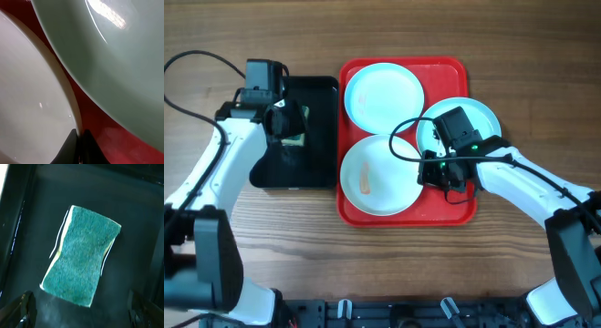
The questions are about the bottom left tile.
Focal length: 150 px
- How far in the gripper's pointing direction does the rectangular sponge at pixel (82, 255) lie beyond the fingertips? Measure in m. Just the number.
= 0.054
